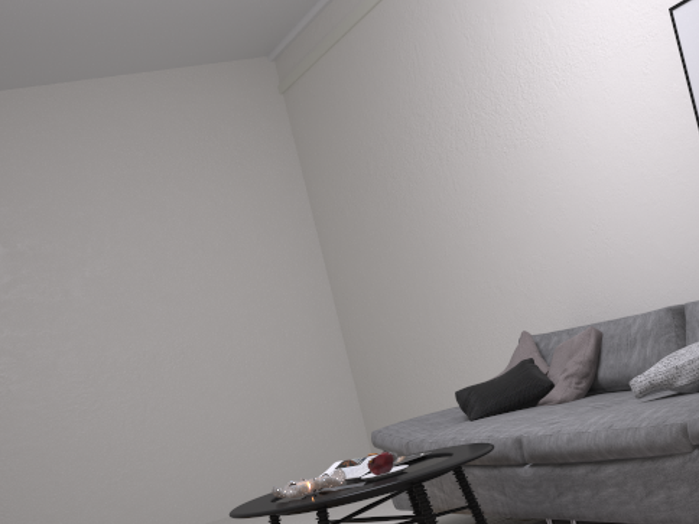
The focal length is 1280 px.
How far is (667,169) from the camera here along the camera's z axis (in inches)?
214

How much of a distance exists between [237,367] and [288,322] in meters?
0.50

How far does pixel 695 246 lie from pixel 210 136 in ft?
16.0

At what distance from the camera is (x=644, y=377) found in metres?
4.37

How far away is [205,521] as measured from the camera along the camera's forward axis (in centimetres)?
903

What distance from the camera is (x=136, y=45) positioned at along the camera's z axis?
8682 mm

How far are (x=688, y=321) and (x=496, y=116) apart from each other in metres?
2.13

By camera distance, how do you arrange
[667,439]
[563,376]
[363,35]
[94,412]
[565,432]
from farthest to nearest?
1. [94,412]
2. [363,35]
3. [563,376]
4. [565,432]
5. [667,439]

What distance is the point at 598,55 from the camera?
5.77 metres

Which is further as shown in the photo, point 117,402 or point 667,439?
point 117,402

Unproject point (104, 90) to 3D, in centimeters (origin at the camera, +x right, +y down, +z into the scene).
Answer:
(-170, -120, 929)

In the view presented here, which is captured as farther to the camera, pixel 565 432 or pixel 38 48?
pixel 38 48

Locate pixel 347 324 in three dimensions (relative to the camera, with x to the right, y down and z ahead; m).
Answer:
(-0.01, 0.46, 9.43)

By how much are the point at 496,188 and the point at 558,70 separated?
0.98 m

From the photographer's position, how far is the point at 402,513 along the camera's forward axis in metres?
6.81

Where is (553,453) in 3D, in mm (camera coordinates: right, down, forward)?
(716, 675, 4427)

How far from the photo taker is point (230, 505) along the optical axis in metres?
9.11

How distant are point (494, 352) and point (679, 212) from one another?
6.94 ft

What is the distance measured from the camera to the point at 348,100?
338 inches

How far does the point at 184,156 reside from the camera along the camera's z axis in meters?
9.40

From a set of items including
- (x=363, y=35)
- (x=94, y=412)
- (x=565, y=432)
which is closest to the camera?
(x=565, y=432)

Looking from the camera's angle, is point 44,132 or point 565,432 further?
point 44,132

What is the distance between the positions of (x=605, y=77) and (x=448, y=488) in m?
1.98
